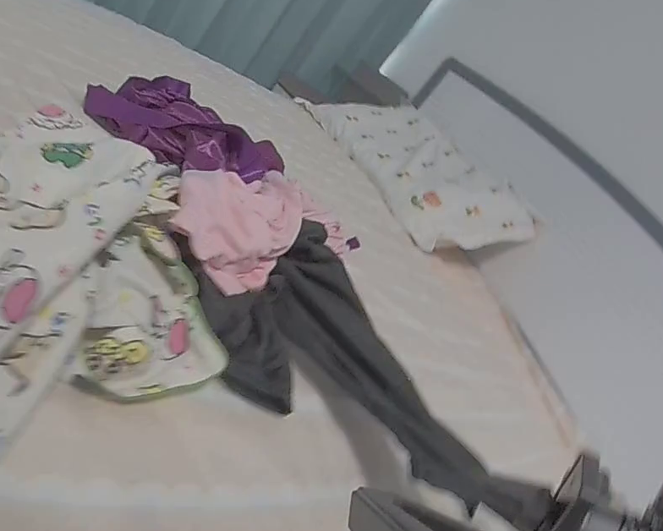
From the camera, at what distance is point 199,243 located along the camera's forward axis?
1.039ft

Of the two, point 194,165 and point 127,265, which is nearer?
point 127,265

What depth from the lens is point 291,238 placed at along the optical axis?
42.1cm

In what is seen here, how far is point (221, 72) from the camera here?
3.756 feet

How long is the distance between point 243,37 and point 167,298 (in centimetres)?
154.7

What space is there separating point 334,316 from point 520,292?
3.070ft

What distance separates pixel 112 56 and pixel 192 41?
2.901 feet

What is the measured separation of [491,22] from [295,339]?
1.568 metres

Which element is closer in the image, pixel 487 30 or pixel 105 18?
pixel 105 18

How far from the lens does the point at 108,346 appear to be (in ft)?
0.755

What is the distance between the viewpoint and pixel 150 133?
454mm

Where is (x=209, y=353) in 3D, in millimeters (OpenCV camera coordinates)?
(-81, 61, 289)

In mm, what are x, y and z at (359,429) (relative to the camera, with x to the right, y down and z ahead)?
(32, 150, 409)

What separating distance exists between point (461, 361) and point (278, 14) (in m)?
1.396

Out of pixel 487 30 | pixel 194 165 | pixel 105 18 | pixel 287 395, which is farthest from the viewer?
pixel 487 30

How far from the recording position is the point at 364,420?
0.425 m

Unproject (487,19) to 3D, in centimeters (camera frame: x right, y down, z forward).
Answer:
(61.1, -85.4, 153.5)

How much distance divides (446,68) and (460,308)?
984mm

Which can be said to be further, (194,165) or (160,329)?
(194,165)

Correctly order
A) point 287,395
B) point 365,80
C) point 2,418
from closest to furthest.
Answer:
point 2,418 → point 287,395 → point 365,80

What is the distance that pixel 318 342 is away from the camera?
408mm

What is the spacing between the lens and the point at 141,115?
0.467 meters

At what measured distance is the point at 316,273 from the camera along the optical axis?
0.464 meters
